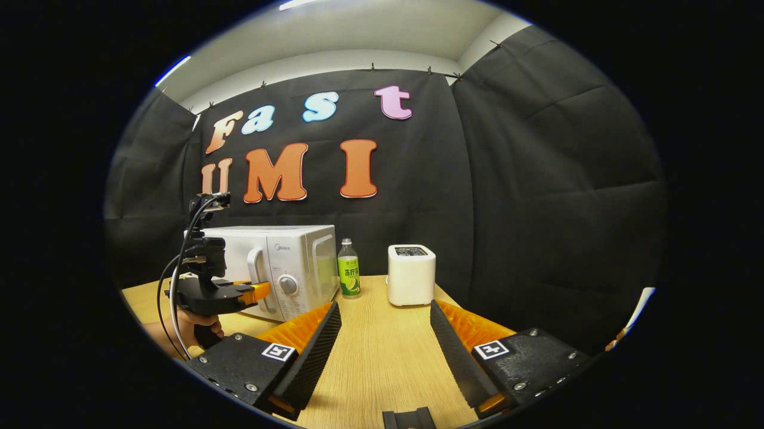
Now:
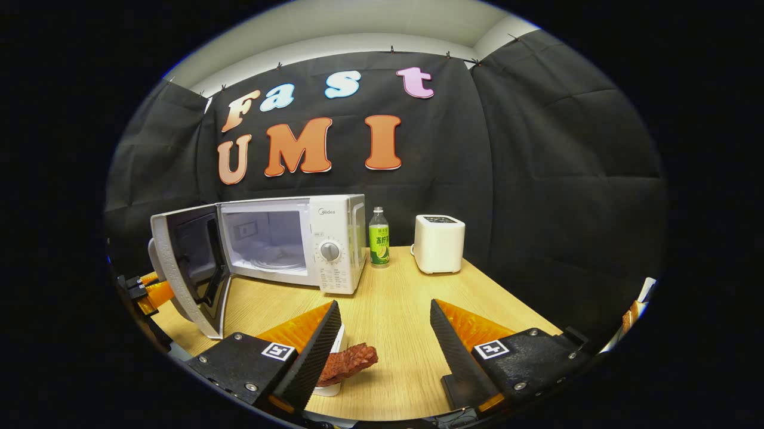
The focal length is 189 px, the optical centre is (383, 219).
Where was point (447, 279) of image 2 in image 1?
[418, 312]
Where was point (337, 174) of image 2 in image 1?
[313, 202]
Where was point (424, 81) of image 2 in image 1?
[402, 100]
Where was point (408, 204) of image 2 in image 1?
[385, 233]
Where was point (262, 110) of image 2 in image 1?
[244, 133]
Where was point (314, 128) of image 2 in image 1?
[290, 155]
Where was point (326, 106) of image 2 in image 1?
[304, 130]
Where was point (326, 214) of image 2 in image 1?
[282, 250]
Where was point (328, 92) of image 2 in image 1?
[306, 115]
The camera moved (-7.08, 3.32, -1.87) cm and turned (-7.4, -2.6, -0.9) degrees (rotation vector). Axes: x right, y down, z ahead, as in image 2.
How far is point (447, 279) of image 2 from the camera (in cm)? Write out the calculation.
In image 1: (418, 312)
Lens distortion: too large to triangulate
Estimated depth ≈ 48.7 cm
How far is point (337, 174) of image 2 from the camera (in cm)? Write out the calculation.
In image 1: (313, 202)
Lens distortion: too large to triangulate
Estimated depth ≈ 80.9 cm
